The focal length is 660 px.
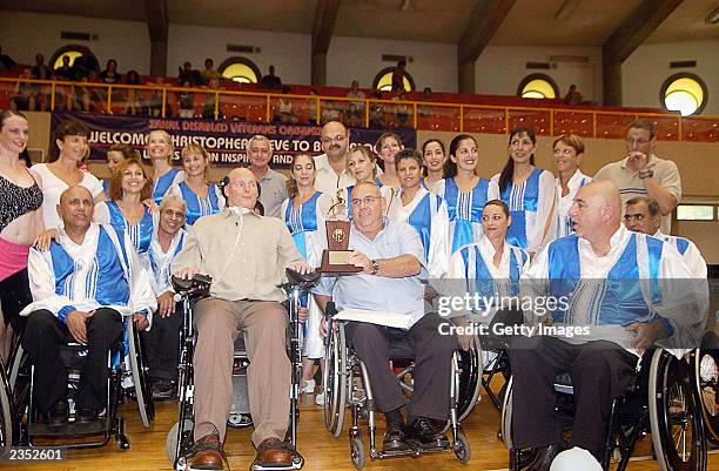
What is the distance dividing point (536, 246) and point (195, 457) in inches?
94.5

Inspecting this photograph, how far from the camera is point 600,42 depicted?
45.6 feet

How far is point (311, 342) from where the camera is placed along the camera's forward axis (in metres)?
3.75

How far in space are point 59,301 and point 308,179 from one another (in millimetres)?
1558

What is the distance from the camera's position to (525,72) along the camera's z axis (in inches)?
552

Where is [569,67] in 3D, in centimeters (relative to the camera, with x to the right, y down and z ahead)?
(448, -359, 1413)

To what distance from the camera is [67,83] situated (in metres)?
9.03

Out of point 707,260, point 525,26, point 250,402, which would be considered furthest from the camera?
point 525,26

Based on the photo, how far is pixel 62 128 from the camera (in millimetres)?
3586

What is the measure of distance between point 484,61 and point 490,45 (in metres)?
0.38

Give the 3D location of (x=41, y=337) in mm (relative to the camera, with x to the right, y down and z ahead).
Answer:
(-1285, 413, 2676)

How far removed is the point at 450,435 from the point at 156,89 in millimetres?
7670

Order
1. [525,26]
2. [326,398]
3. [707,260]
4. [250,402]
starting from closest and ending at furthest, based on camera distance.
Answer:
[250,402] → [326,398] → [707,260] → [525,26]

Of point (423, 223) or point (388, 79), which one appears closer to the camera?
point (423, 223)

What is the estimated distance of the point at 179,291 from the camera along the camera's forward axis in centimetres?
267

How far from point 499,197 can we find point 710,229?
8387 millimetres

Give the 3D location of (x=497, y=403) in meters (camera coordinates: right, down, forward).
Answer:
(0.68, 0.83, 3.27)

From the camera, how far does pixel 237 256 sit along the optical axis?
2973 mm

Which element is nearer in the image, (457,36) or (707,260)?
(707,260)

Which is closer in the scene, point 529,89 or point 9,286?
point 9,286

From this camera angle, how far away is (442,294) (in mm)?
3174

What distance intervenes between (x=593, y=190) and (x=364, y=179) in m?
1.50

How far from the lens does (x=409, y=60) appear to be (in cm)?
1377
